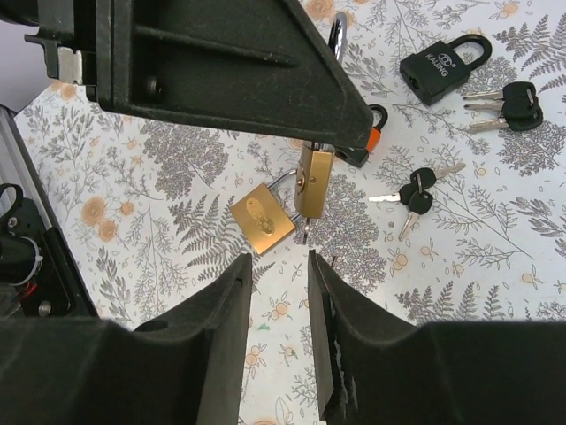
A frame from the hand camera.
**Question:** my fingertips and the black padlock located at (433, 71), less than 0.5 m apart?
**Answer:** Yes

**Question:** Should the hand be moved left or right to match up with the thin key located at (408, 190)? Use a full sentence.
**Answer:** In this image, the thin key located at (408, 190) sits on the gripper's right.

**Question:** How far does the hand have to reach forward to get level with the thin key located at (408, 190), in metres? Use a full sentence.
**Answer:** Depth-wise, along the approach, the thin key located at (408, 190) lies in front of the fingers by 0.164 m.

